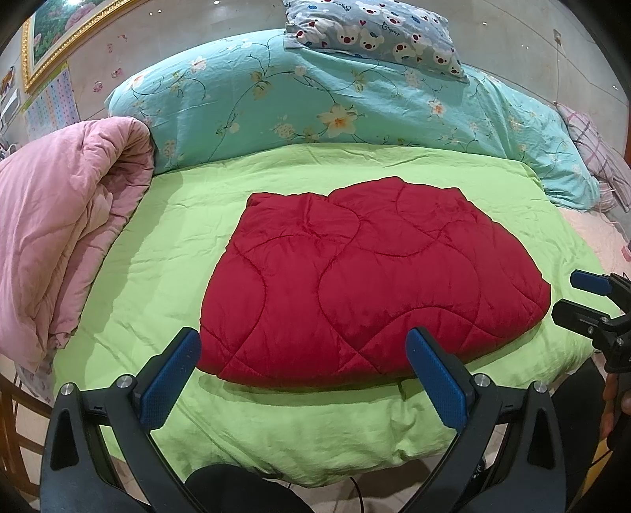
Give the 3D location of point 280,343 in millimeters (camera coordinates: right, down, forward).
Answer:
(-24, 87, 237)

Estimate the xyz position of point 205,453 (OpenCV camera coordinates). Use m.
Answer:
(-0.126, 0.248, 0.217)

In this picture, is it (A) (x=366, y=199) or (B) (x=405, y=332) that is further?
(A) (x=366, y=199)

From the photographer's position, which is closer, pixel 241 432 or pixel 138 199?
pixel 241 432

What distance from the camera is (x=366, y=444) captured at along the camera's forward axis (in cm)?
22.5

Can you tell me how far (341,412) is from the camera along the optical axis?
9.87 inches

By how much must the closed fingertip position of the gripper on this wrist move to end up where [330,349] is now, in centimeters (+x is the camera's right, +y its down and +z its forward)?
(2.7, 5.7, 10.3)

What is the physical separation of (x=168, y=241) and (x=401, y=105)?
706 millimetres

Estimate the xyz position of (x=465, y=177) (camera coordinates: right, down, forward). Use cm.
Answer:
(46.4, -23.1, 56.1)

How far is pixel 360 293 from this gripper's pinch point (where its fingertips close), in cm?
14.2

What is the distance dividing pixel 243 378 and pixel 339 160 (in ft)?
1.905

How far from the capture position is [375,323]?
238 millimetres

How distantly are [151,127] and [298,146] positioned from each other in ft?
1.460

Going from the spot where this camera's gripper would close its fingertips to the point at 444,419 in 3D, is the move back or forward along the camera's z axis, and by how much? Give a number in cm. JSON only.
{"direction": "back", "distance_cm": 6.8}

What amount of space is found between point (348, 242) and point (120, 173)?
67.5cm

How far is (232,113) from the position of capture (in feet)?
1.804

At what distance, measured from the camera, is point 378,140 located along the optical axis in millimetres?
636

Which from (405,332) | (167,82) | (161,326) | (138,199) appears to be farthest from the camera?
(138,199)

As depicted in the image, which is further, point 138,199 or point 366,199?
point 138,199

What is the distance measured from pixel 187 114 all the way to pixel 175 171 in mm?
186

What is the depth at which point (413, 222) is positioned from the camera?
13.24 inches

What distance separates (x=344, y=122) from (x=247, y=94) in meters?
0.273

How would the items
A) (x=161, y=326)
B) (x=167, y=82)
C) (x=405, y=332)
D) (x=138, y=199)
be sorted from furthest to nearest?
1. (x=138, y=199)
2. (x=167, y=82)
3. (x=161, y=326)
4. (x=405, y=332)

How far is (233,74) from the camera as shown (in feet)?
1.554

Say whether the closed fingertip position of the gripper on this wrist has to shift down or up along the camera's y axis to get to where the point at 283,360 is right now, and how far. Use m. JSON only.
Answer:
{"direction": "down", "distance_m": 0.069}

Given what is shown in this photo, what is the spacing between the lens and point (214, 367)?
0.240 metres

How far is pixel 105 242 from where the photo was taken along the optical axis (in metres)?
0.456
